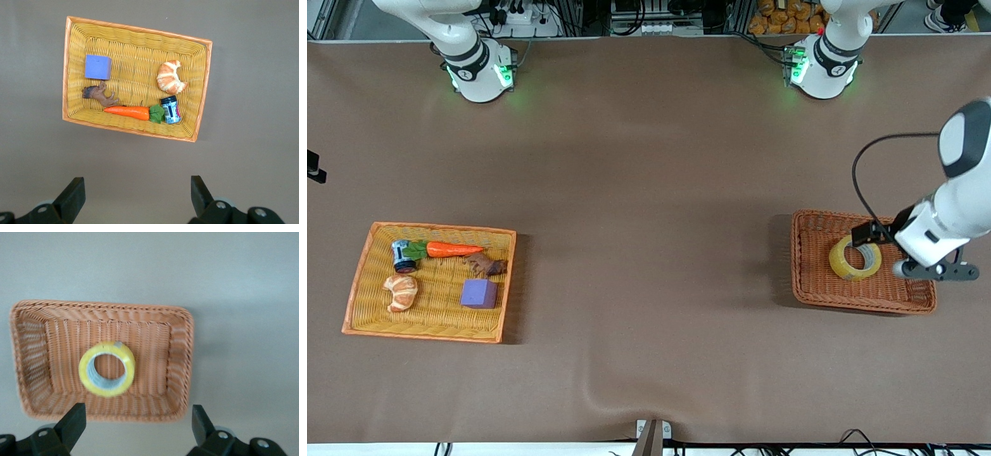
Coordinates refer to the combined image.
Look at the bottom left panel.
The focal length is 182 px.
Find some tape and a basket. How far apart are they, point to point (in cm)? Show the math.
Tape: pixel (106, 391), depth ≈ 37.5 cm
Basket: pixel (180, 348), depth ≈ 37.8 cm
Difference across the image ≈ 17.8 cm
Depth difference = 37.8 − 37.5 = 0.3 cm
Straight-line distance = √(difference across the image² + depth difference²) = √(17.8² + 0.3²) = 17.8 cm
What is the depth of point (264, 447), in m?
0.092
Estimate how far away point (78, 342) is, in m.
0.400
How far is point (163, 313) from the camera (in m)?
0.341
